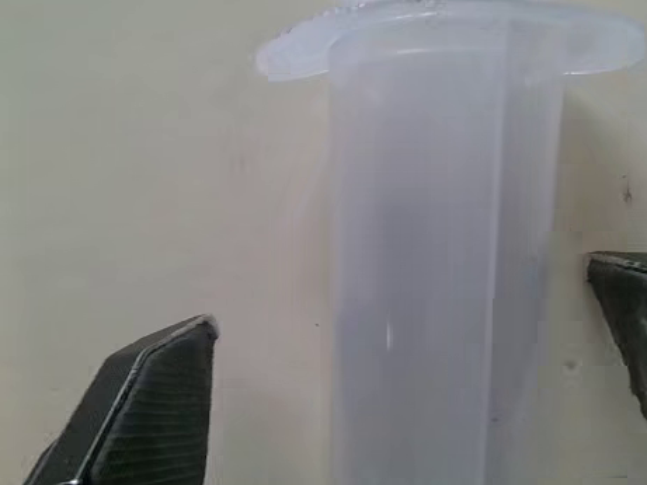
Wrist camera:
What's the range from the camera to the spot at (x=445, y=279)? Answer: 90 mm
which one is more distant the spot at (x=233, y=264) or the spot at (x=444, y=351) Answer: the spot at (x=233, y=264)
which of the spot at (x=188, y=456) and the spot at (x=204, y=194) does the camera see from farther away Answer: the spot at (x=204, y=194)
